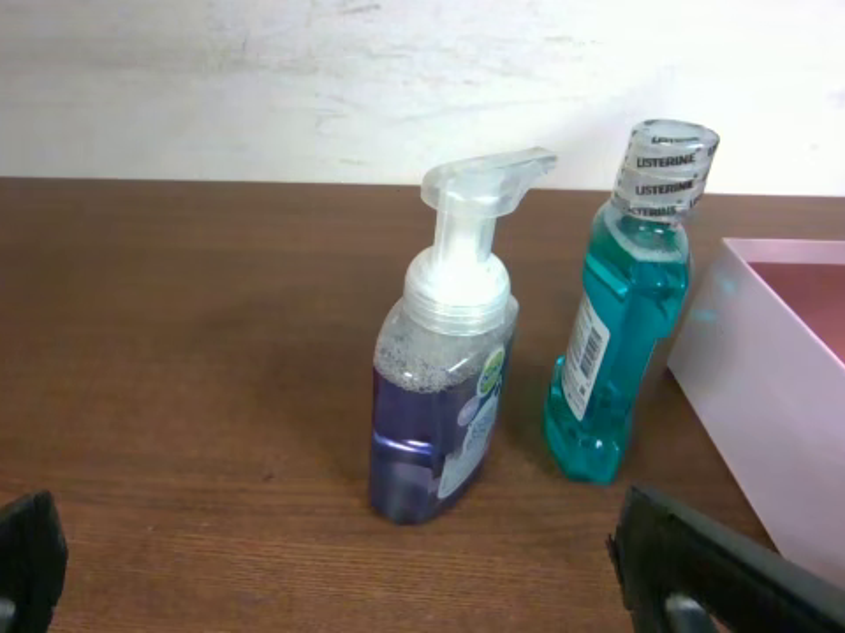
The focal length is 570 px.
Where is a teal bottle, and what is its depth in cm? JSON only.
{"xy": [638, 254], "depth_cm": 23.2}
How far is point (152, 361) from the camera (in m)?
0.38
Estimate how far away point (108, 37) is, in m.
0.56
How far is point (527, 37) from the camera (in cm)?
52.7
